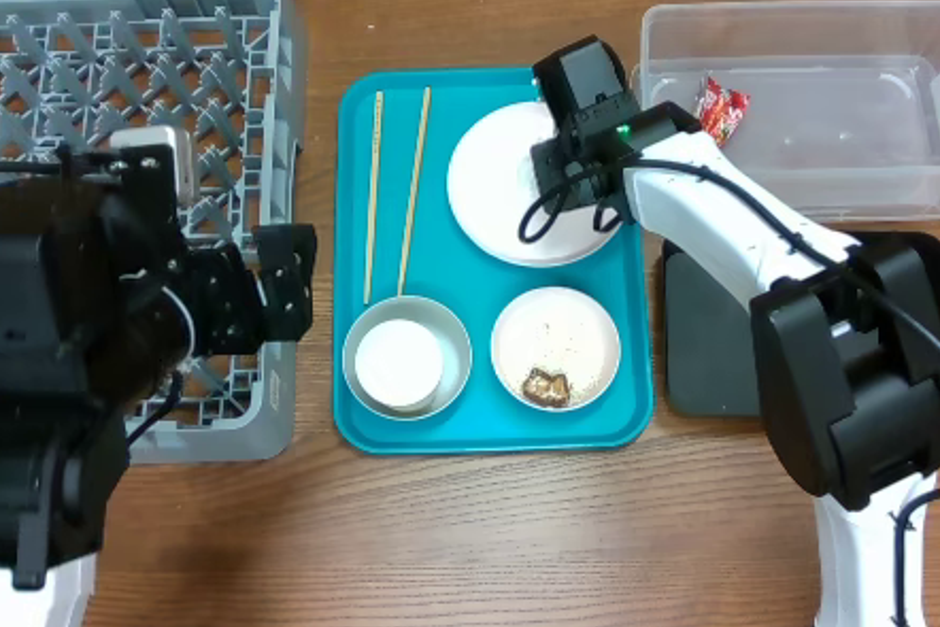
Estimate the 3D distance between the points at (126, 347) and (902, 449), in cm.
41.5
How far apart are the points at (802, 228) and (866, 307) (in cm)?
5.8
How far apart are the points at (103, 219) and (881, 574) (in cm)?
49.3
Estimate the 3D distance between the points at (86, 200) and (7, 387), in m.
0.090
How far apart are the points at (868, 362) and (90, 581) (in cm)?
41.8
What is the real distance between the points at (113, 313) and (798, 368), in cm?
34.5
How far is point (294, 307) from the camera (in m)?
0.550
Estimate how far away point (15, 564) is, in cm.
38.2
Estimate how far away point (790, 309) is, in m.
0.509
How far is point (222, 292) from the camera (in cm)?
53.3
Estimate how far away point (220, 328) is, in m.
0.545
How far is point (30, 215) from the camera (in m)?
0.417
